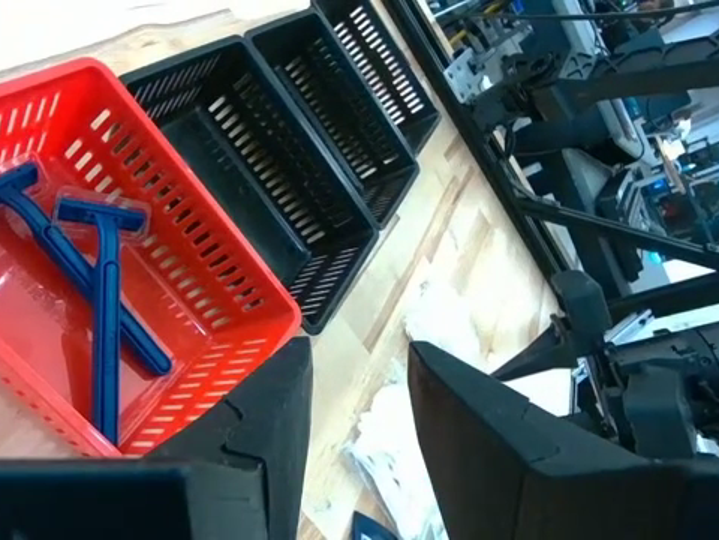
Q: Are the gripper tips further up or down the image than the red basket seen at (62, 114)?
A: down
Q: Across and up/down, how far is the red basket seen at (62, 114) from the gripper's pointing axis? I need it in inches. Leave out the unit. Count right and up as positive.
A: (-4.8, 2.0)
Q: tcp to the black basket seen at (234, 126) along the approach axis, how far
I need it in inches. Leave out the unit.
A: 9.5
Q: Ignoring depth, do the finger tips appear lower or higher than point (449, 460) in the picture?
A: higher
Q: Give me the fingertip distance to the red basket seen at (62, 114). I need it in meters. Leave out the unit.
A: 0.183
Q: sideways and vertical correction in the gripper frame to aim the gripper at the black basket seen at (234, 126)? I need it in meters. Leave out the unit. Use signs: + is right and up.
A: (-0.066, 0.038)
